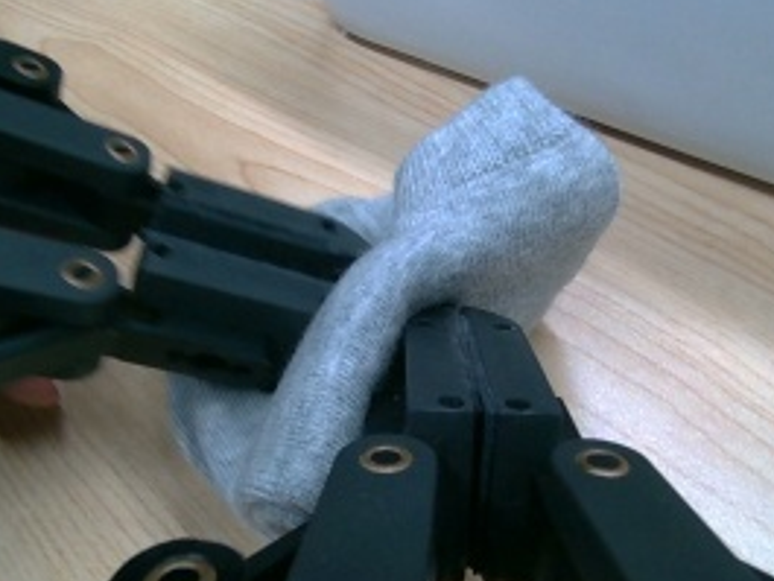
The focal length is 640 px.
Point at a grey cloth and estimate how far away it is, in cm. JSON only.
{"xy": [489, 220], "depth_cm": 9.0}
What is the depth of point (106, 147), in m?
0.094
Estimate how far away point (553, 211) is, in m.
0.093
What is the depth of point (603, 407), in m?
0.128
